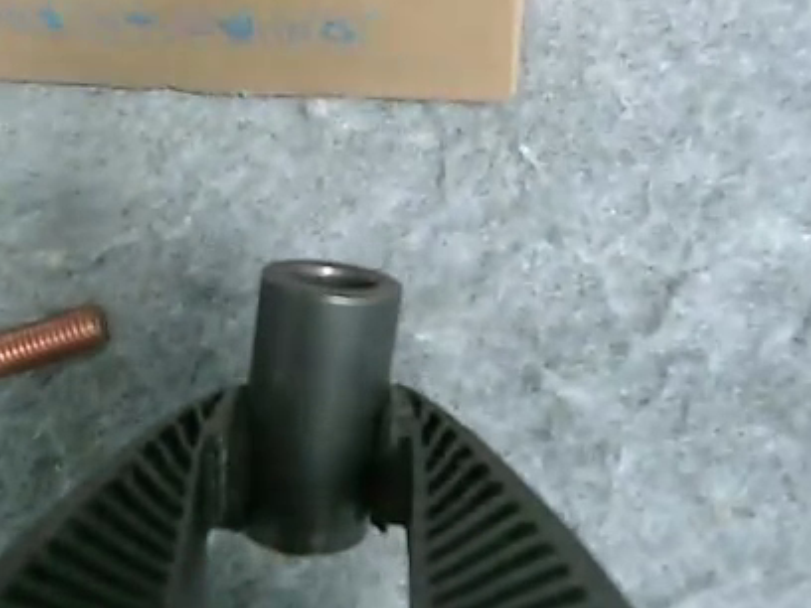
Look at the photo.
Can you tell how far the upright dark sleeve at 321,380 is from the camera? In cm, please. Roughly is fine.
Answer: approx. 12 cm
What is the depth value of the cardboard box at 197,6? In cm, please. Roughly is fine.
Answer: approx. 19 cm
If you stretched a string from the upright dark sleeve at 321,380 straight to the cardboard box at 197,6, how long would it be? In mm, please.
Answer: approx. 106 mm
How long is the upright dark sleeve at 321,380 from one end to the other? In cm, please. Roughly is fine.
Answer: approx. 4 cm
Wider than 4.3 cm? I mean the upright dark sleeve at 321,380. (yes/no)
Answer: no
